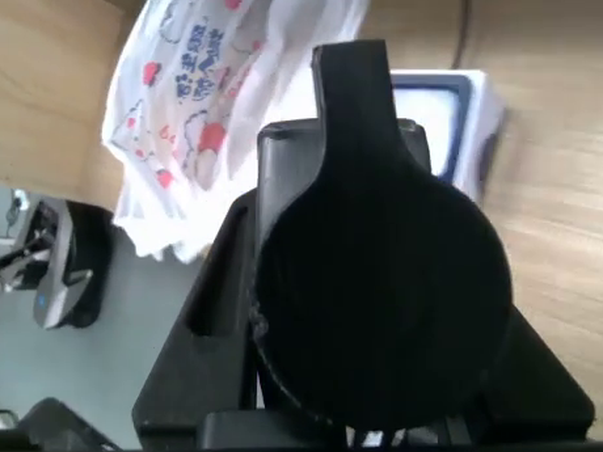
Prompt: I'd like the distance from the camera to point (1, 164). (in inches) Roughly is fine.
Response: around 26 inches

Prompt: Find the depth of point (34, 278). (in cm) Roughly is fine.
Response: around 182 centimetres

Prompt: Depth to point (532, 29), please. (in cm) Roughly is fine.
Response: around 36 centimetres

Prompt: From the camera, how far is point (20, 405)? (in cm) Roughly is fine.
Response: around 220 centimetres

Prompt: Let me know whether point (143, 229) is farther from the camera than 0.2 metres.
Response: yes

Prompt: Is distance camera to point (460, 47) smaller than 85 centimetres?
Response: yes

